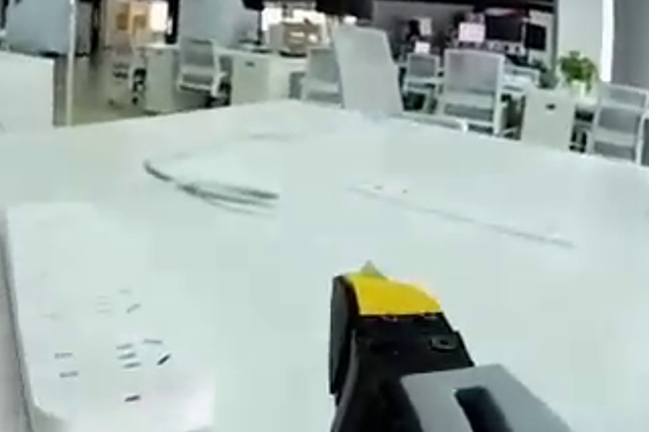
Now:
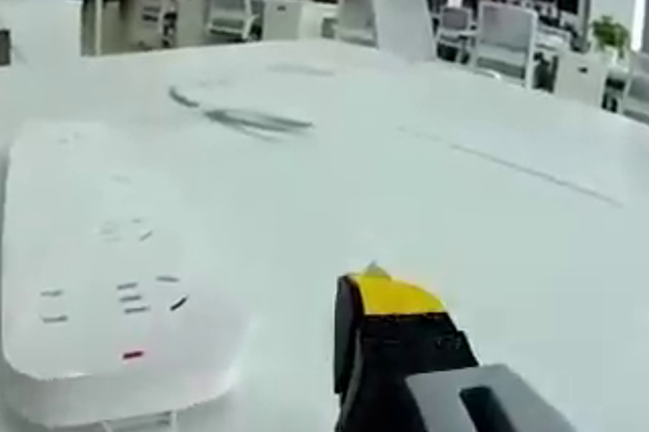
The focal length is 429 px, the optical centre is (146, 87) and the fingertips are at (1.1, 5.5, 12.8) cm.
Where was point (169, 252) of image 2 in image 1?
[155, 320]
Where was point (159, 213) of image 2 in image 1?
[143, 286]
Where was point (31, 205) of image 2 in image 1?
[33, 281]
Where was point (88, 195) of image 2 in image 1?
[78, 271]
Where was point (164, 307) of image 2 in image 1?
[152, 362]
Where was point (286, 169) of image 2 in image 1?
[256, 241]
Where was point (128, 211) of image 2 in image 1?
[116, 284]
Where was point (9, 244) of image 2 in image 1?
[19, 312]
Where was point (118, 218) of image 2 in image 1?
[108, 291]
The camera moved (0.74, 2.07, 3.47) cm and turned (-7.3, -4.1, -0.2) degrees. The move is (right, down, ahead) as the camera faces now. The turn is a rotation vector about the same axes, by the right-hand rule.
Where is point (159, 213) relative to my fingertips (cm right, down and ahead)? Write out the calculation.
In image 1: (143, 286)
Lens distortion: too large to triangulate
Depth ≈ 17.6 cm
Right of the camera ≈ 0.6 cm
Down from the camera ≈ 5.4 cm
Offset = (right, down, depth) − fingertips = (0.6, 5.4, 17.6) − (1.1, 5.5, 12.8) = (-0.5, -0.1, 4.8) cm
Between the fingers? no
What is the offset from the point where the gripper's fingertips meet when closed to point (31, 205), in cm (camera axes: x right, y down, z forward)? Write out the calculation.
In image 1: (33, 281)
Lens distortion: too large to triangulate
Depth ≈ 17.4 cm
Right of the camera ≈ -4.9 cm
Down from the camera ≈ 5.1 cm
Offset = (right, down, depth) − fingertips = (-4.9, 5.1, 17.4) − (1.1, 5.5, 12.8) = (-6.0, -0.4, 4.6) cm
Between the fingers? no
